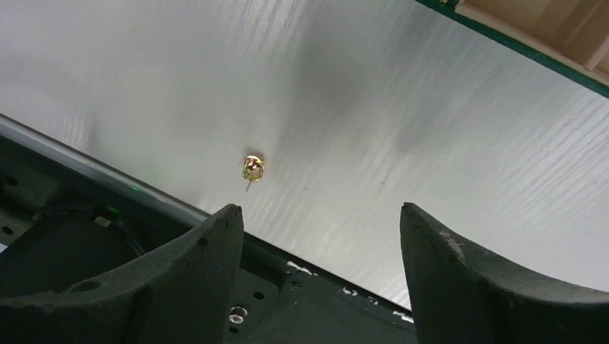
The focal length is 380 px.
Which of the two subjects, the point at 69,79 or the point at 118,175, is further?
the point at 118,175

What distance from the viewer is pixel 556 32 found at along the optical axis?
0.405 feet

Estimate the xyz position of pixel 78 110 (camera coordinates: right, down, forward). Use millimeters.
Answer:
(-105, -29, 182)

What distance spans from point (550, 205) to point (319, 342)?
159 mm

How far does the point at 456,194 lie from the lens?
0.171 m

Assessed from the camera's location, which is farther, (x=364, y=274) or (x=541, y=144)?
(x=364, y=274)

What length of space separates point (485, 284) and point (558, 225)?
0.423 ft

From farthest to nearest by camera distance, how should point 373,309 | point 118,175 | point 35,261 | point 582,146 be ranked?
1. point 373,309
2. point 118,175
3. point 35,261
4. point 582,146

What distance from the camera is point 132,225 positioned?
0.203 m

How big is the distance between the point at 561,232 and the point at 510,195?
3.4cm

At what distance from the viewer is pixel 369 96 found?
15.3cm

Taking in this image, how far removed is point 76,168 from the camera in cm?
19.9

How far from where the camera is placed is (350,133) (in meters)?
0.164

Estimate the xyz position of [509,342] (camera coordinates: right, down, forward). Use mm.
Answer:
(34, 28, 60)

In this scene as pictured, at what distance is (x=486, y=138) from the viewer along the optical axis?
0.154 m

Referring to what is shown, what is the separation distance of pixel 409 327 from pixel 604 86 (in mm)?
165

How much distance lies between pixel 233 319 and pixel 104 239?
88 mm

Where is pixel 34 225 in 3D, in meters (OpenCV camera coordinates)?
(-0.139, 0.027, 0.202)

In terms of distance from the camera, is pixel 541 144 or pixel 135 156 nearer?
pixel 541 144

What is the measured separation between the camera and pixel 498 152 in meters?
0.156

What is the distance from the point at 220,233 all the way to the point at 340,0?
0.092m

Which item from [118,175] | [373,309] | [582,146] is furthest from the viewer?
[373,309]

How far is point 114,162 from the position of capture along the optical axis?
195 millimetres
